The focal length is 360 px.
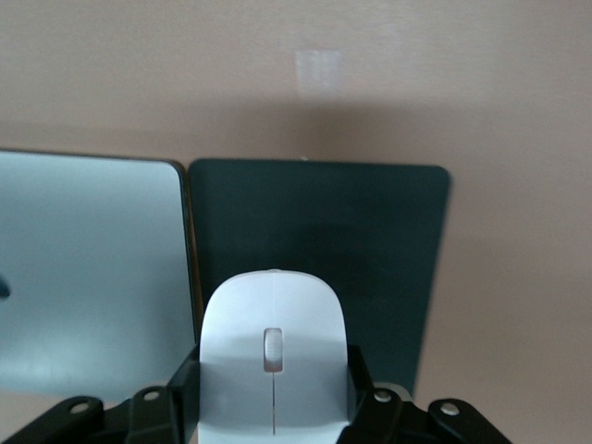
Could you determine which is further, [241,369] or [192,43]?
[192,43]

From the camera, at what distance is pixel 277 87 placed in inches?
8.05

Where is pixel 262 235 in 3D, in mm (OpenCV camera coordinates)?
(-24, 6, 239)

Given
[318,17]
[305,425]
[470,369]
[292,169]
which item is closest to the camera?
[305,425]

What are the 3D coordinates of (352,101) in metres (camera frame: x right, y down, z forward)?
(0.031, -0.071, 0.203)

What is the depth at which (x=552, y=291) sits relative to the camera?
236mm

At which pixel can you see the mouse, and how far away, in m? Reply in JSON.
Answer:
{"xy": [273, 346], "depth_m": 0.145}

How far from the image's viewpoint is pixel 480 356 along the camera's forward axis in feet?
0.855

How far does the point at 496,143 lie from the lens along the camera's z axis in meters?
0.204

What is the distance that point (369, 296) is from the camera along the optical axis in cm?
24.8

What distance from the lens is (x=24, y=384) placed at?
0.993 ft

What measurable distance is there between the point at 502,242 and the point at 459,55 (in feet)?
0.383

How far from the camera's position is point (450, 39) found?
18.7cm

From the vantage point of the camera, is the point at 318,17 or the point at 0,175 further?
the point at 0,175

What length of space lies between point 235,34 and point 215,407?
0.185 meters

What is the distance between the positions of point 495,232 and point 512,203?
0.020 m

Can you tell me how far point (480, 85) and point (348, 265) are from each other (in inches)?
5.15

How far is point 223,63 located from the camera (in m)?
0.202
